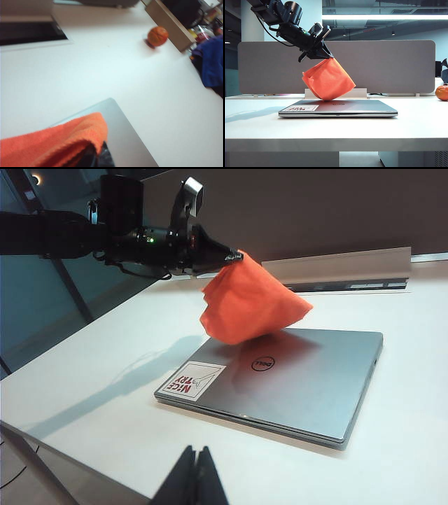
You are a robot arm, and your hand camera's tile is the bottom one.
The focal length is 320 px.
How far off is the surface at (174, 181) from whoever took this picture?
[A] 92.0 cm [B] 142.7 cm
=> [A]
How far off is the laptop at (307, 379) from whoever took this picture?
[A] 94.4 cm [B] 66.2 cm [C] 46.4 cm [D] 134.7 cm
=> [C]
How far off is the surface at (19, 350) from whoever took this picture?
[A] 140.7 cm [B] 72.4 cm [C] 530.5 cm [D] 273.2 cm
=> [D]
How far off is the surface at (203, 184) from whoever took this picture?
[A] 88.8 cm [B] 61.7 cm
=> [A]
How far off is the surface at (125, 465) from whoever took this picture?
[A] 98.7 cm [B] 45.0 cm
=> [B]
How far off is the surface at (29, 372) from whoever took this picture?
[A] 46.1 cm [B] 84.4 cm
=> [B]
